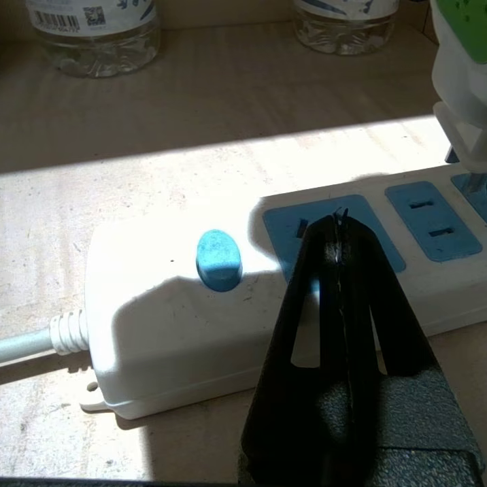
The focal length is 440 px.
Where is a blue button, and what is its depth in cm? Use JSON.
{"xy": [217, 249], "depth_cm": 11.2}
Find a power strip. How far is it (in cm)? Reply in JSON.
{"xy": [252, 313], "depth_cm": 10.6}
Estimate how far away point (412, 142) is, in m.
0.203
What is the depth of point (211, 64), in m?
0.237
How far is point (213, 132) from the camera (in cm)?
19.9
